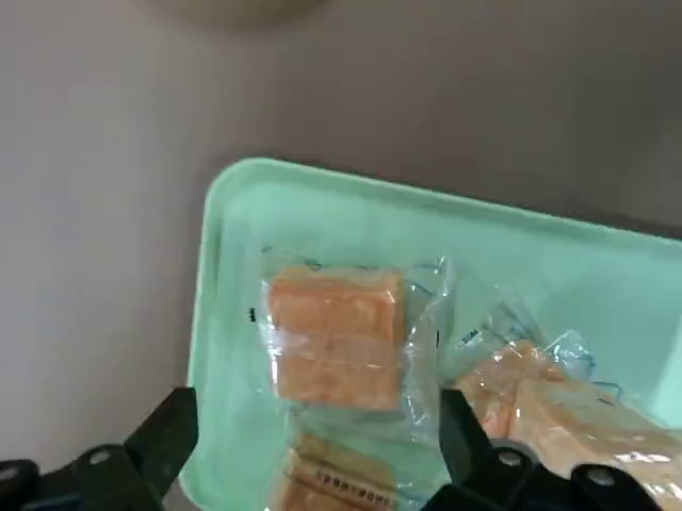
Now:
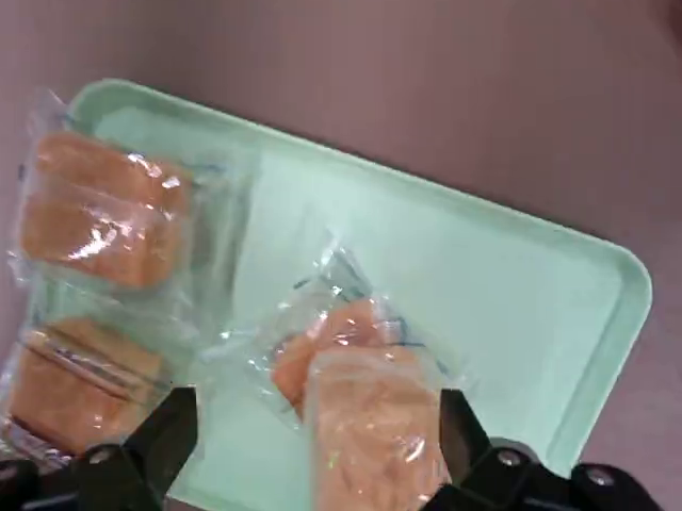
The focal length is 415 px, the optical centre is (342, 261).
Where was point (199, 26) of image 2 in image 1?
[326, 83]
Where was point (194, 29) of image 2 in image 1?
[321, 87]
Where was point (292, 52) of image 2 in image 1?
[431, 102]
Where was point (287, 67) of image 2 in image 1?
[427, 118]
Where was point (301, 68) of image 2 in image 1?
[442, 118]
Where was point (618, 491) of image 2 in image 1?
on the gripper
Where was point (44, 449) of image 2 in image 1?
out of view
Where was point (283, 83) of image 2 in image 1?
[424, 135]
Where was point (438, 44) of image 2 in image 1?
[588, 77]
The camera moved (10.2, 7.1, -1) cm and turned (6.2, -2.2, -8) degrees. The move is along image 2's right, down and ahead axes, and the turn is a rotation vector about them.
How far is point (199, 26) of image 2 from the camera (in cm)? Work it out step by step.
Same point in image 1: (326, 83)
Lens distortion: small
Corrected for the turn = (326, 83) rotated by (-6.2, 2.2, 8) degrees = (363, 134)
Disparity in x = 363 − 199 = 164 px
Pixels from centre = 363 − 342 = 21 px
Depth = (focal length × move right − pixels from centre × move ahead) / disparity = (415 × 10.2 − 21 × (-1)) / 164 = (4233 − (-21)) / 164 = 4254 / 164 = 25.9 cm
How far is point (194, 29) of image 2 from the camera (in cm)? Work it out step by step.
Same point in image 1: (321, 87)
Lens distortion: small
Corrected for the turn = (321, 87) rotated by (-6.2, 2.2, 8) degrees = (358, 138)
Disparity in x = 358 − 194 = 164 px
Pixels from centre = 358 − 342 = 16 px
Depth = (focal length × move right − pixels from centre × move ahead) / disparity = (415 × 10.2 − 16 × (-1)) / 164 = (4233 − (-16)) / 164 = 4249 / 164 = 25.9 cm
